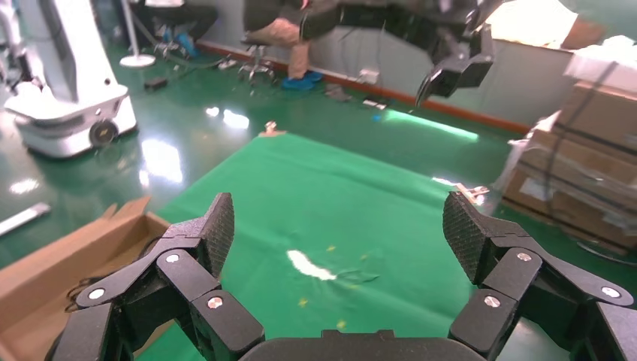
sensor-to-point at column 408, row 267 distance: 1.9 ft.
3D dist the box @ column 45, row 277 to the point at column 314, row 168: 1.8 ft.
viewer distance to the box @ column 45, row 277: 1.6 ft.
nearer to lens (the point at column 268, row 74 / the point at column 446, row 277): The point at column 446, row 277.
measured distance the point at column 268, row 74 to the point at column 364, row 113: 4.3 ft.
